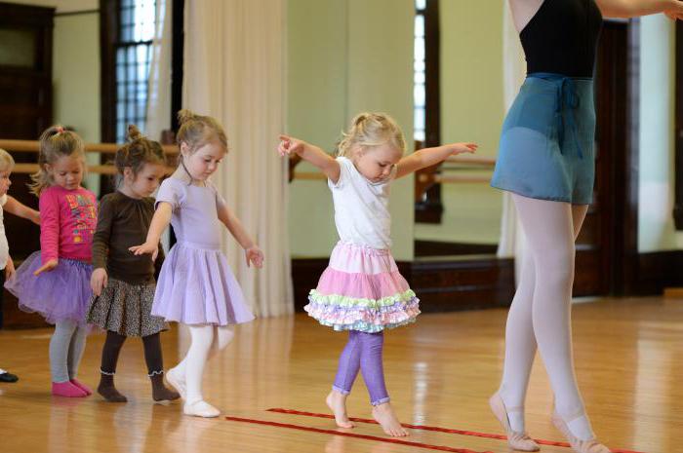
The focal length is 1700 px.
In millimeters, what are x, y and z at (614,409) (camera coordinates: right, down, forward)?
(810, 545, 5038)

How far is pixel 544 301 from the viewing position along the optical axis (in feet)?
12.6

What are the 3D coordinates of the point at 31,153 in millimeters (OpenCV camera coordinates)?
(-2652, -626, 14514)

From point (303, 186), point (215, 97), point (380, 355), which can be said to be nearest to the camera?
point (380, 355)

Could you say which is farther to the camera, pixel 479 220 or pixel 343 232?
pixel 479 220

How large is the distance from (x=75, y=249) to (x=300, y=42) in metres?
5.19

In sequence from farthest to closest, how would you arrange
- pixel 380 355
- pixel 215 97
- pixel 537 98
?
1. pixel 215 97
2. pixel 380 355
3. pixel 537 98

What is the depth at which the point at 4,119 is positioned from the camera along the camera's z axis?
1463 centimetres

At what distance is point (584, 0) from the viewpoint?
387 cm

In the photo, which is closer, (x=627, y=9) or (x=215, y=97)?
(x=627, y=9)

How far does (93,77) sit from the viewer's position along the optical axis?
606 inches

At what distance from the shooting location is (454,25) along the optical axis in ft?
41.2

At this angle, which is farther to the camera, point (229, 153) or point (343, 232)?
point (229, 153)

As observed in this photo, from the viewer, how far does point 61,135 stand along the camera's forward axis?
18.0ft

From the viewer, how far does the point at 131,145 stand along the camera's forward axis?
210 inches

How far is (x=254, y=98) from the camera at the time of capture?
370 inches

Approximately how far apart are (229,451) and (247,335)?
3927 millimetres

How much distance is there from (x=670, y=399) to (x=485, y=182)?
6.59 metres

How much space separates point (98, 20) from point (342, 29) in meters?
5.60

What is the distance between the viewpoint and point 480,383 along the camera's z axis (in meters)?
5.86

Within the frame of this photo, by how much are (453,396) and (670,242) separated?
7927 millimetres

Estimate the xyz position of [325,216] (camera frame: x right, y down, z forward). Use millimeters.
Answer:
(-102, -62, 10786)

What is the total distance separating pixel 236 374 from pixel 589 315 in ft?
14.7
